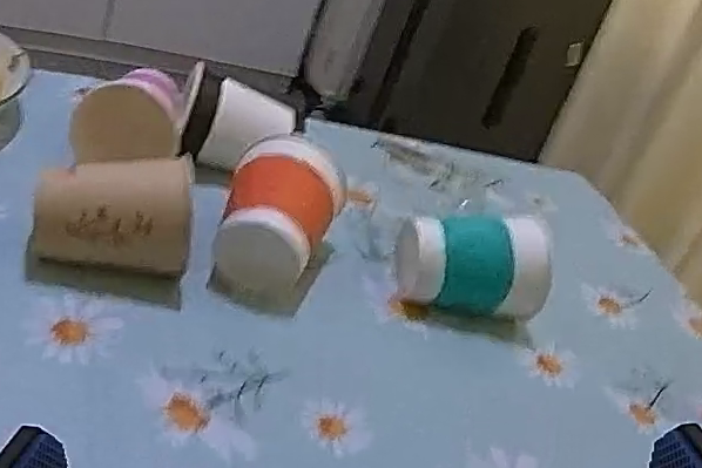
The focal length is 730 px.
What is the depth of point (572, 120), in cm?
148.8
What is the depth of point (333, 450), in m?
0.347
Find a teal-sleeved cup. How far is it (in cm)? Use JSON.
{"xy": [478, 265], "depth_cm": 45.8}
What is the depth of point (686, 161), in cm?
126.4
